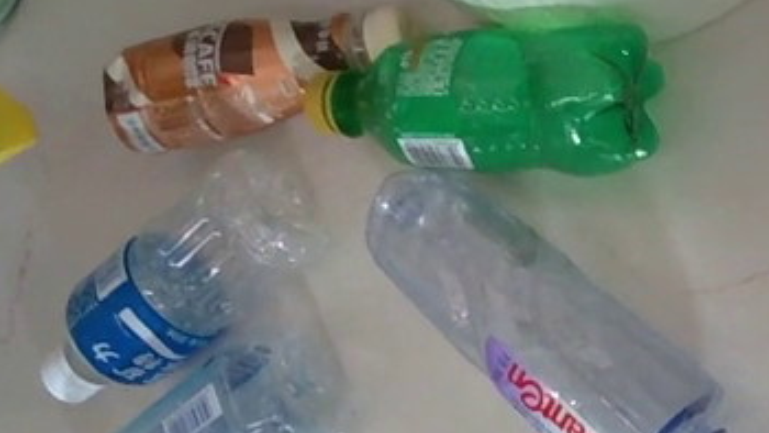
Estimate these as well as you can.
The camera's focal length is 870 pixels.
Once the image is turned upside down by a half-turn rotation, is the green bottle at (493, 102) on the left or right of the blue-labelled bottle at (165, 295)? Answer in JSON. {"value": "left"}
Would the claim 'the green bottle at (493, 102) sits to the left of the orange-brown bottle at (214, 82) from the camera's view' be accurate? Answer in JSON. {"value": "no"}
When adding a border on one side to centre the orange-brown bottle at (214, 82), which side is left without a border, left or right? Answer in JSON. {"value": "right"}
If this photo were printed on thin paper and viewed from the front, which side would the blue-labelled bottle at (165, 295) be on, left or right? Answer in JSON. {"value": "left"}
